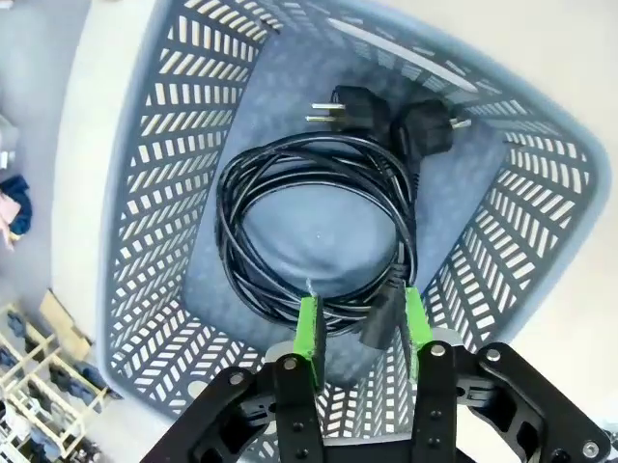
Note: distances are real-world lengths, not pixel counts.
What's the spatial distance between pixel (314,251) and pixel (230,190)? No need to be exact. 3 in
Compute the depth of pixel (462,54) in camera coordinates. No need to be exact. 4 in
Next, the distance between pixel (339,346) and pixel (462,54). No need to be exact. 11 in
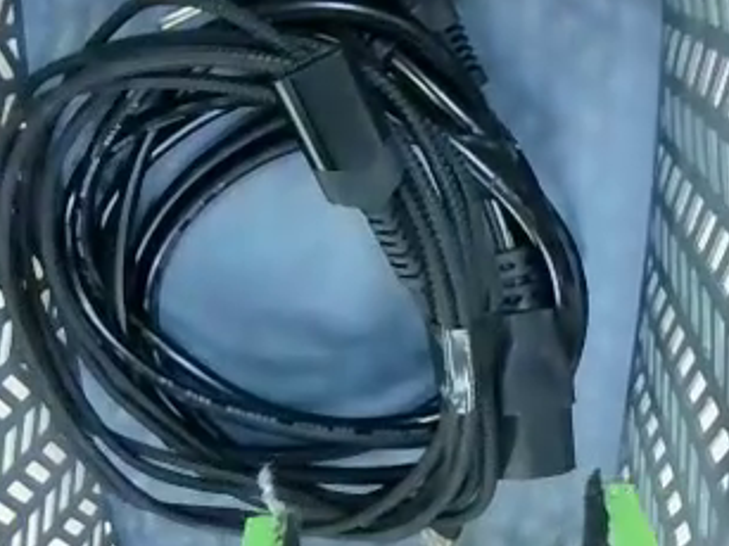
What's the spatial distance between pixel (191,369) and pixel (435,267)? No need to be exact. 5 in
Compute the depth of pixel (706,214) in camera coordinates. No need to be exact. 8 in
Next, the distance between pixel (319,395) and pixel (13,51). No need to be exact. 6 in
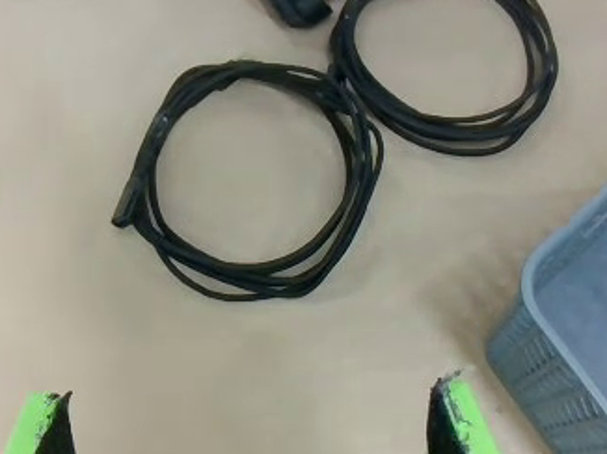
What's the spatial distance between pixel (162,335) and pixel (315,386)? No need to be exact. 4 in
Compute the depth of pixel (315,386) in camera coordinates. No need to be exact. 16 in
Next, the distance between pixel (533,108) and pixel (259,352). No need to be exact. 10 in
